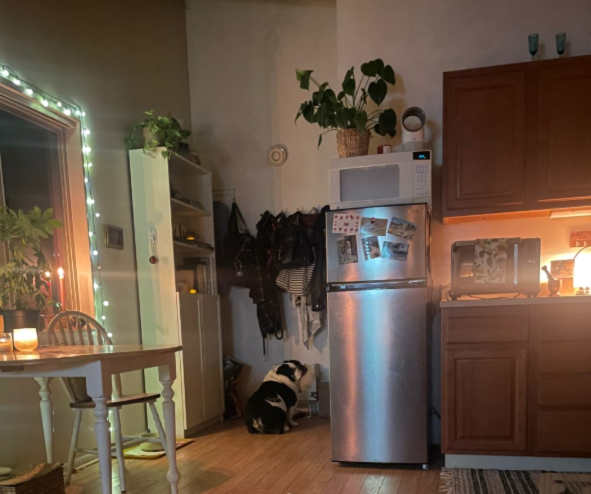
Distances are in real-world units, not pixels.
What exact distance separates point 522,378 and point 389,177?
1260 millimetres

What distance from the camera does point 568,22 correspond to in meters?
2.62

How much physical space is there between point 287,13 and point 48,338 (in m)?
3.21

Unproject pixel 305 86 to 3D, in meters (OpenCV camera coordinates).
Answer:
(0.06, -0.97, 2.74)

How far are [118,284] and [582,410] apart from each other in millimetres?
2686

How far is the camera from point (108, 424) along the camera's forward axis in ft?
5.19

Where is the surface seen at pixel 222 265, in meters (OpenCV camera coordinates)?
(-0.61, 0.16, 3.84)

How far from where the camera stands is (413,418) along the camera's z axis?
235cm

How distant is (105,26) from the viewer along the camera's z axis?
2992mm

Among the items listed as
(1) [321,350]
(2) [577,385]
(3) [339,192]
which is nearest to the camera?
(2) [577,385]

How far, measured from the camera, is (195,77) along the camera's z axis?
4125 mm

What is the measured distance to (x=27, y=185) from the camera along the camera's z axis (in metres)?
2.43

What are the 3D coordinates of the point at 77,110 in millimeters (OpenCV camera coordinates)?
(-1294, -811, 2697)

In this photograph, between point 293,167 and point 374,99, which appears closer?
point 374,99

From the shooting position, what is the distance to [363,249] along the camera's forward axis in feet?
8.01

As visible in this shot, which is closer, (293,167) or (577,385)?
(577,385)

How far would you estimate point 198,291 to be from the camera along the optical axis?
358 centimetres

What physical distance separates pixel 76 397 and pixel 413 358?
1.66m

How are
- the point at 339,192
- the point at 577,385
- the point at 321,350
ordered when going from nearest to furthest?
the point at 577,385 < the point at 339,192 < the point at 321,350

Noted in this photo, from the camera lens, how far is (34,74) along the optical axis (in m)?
2.37

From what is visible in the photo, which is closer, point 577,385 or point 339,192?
point 577,385

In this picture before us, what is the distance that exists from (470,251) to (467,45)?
4.23ft

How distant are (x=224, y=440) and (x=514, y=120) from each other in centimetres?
262
